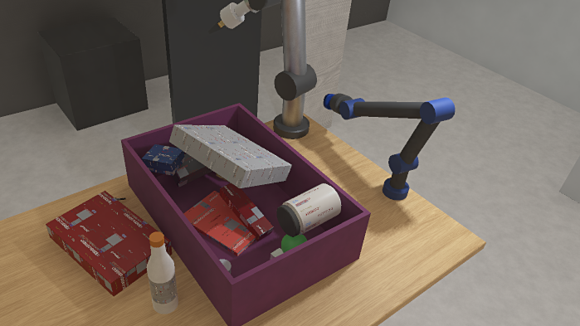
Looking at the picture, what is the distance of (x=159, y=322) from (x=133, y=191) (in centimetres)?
47.2

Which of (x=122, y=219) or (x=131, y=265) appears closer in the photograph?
(x=131, y=265)

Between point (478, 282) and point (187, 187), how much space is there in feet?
5.28

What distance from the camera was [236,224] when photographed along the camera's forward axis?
1329mm

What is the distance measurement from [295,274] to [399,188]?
20.10 inches

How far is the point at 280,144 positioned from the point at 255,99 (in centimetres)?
161.3

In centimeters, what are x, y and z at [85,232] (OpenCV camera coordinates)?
(-52.8, 18.0, 120.8)

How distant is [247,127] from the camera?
152.8 cm

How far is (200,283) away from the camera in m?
1.16

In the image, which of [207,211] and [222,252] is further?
[207,211]

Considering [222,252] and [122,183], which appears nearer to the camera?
[222,252]

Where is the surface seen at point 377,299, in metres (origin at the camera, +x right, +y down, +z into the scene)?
(0.216, 0.336, 1.192)

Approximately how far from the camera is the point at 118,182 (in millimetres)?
1446

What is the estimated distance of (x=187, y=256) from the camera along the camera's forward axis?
46.18 inches

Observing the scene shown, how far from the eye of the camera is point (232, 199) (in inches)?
52.11

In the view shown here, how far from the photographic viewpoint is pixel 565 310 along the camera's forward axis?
2.28 meters

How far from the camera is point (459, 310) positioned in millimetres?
2224
